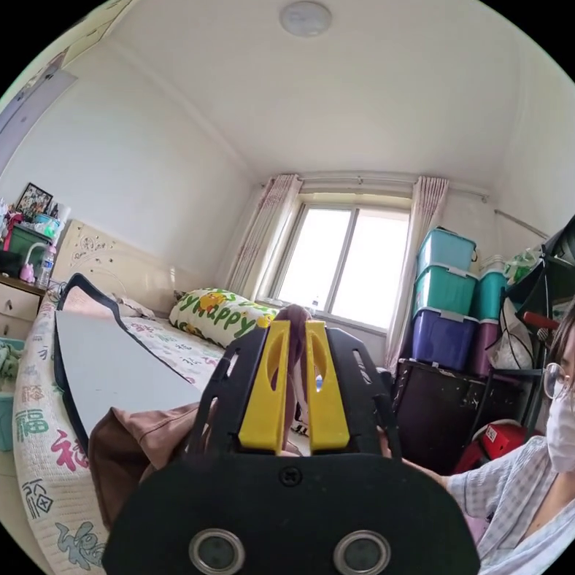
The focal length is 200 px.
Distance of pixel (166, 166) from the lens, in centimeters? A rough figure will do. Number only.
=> 213
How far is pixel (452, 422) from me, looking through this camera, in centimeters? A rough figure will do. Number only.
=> 87
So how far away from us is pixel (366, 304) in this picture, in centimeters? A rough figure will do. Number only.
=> 229
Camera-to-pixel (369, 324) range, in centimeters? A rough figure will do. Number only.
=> 219
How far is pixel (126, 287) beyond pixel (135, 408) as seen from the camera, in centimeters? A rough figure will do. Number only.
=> 150
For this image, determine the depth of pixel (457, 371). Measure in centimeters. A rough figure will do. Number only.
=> 98
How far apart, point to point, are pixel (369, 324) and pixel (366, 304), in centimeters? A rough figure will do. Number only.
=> 24
